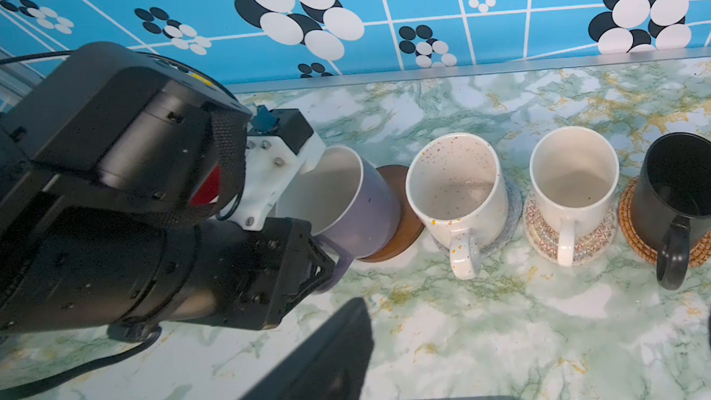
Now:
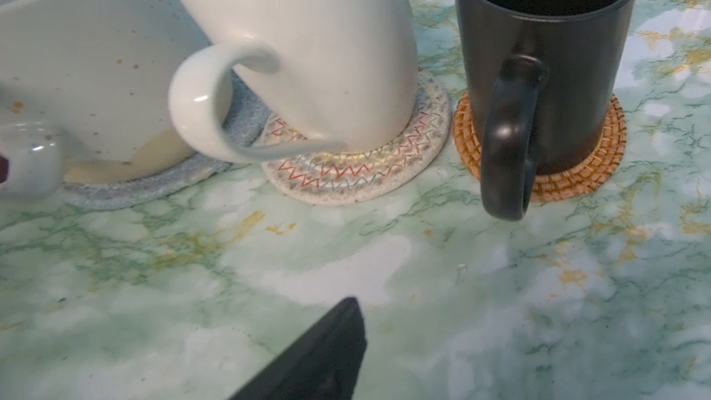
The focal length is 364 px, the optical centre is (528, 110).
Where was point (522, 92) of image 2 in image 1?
[682, 241]
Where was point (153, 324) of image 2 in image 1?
[510, 318]
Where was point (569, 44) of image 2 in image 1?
[704, 221]
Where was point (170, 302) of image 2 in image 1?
[512, 309]
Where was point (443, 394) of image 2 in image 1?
[641, 360]
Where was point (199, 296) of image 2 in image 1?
[523, 307]
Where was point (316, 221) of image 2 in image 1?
[562, 273]
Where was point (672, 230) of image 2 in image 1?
out of view
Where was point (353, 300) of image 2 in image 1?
on the gripper
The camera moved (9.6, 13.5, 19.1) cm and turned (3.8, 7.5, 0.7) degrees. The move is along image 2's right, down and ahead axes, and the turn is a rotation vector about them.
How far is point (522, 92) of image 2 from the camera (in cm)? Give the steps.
Match in image 1: (682, 241)
Lens distortion: small, but non-square pixels can throw off triangulation
Depth: about 13.1 cm
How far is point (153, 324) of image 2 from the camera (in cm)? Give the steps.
Match in image 1: (510, 318)
Lens distortion: small, but non-square pixels can throw off triangulation
Depth: about 15.3 cm
